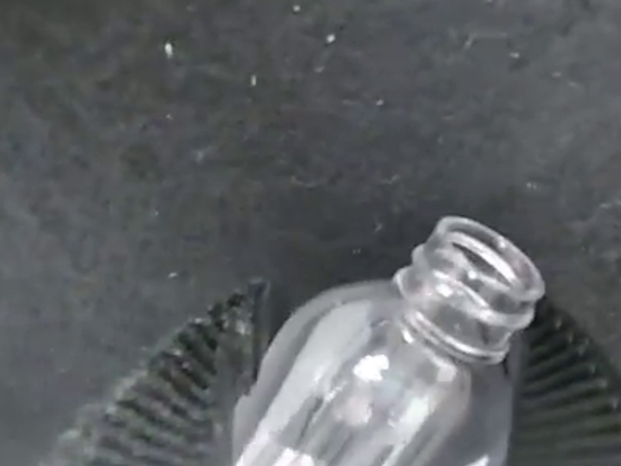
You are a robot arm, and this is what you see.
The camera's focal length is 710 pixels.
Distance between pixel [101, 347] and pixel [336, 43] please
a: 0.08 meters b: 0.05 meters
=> a
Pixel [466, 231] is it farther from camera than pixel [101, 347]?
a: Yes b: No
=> b
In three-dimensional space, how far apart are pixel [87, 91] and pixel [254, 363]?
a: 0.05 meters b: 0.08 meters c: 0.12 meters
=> a
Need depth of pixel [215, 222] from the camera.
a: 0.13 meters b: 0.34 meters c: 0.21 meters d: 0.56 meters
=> a
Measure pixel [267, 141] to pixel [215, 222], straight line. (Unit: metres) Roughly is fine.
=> 0.02 meters
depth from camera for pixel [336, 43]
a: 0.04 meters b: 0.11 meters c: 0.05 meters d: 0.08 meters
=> b
